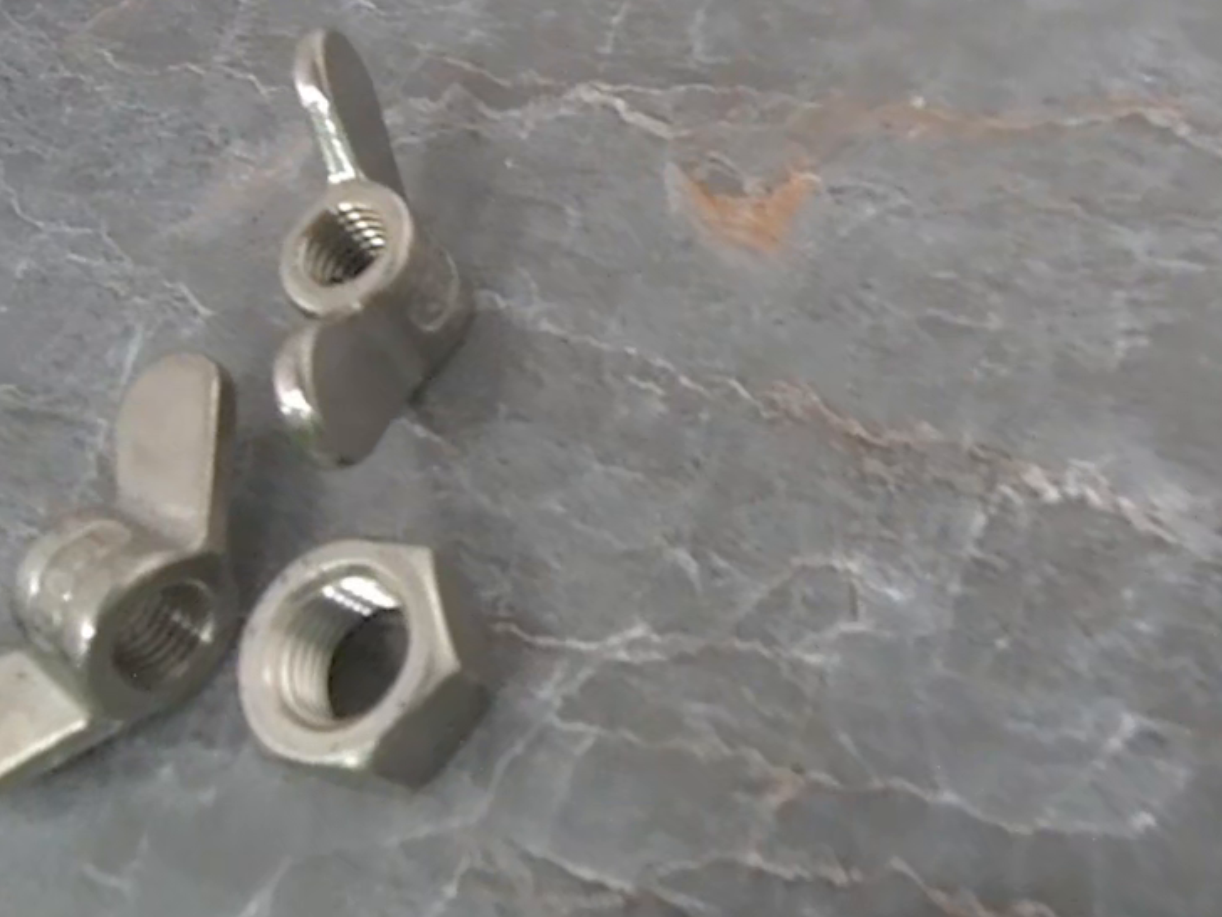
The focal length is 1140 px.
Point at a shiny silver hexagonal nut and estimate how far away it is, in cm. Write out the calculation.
Pixel: (344, 634)
Endpoints: (242, 640), (480, 676)
Span in pixels = sqrt((480 - 242)^2 + (676 - 640)^2) = 241 px
Actual span ≈ 2.7 cm
Depth = focal length * actual span / span in pixels = 1140 * 2.7 / 241 = 12.8 cm
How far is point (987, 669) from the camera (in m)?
0.118
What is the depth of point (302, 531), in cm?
14.3
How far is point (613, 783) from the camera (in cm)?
12.2
